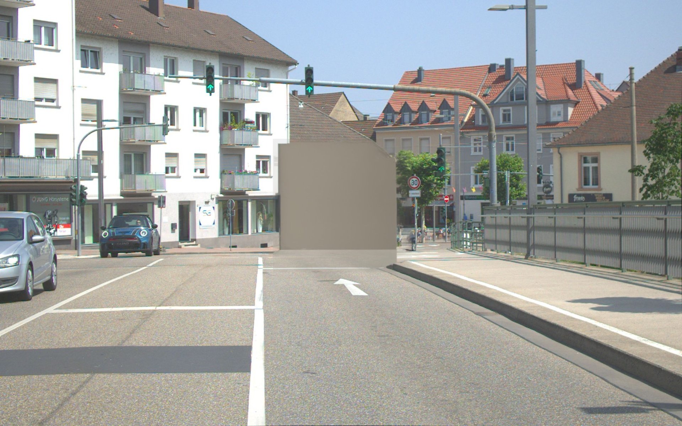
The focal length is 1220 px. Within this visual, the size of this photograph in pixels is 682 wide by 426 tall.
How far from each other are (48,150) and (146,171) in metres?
9.15

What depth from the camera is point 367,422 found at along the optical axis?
8.41m

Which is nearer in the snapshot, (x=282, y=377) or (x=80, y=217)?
(x=282, y=377)

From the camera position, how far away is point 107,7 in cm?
7060

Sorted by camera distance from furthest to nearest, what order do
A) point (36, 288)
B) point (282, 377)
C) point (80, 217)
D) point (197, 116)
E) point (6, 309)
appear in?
point (197, 116) → point (80, 217) → point (36, 288) → point (6, 309) → point (282, 377)

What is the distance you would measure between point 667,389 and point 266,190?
2752 inches

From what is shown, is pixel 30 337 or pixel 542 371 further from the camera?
pixel 30 337

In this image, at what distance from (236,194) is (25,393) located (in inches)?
2643

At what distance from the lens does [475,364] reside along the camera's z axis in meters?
11.4

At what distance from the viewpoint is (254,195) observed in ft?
257

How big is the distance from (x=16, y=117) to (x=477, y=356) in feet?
161

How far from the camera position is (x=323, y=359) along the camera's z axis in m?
11.7

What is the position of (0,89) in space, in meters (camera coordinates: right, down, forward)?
(-16.30, -5.73, 58.72)

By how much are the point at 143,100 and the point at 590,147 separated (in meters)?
26.7

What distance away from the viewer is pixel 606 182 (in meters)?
73.1

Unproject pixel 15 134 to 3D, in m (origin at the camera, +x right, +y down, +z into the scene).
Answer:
(-15.82, -3.61, 59.50)

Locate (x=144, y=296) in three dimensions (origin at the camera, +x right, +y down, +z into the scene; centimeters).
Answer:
(-312, 140, 1954)

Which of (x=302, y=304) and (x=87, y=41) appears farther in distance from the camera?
(x=87, y=41)

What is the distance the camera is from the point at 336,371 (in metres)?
10.9

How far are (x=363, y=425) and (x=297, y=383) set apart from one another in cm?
190

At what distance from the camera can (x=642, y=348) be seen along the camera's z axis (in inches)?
449

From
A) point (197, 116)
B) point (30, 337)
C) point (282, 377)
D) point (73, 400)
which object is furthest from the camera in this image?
point (197, 116)

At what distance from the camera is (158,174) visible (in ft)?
225
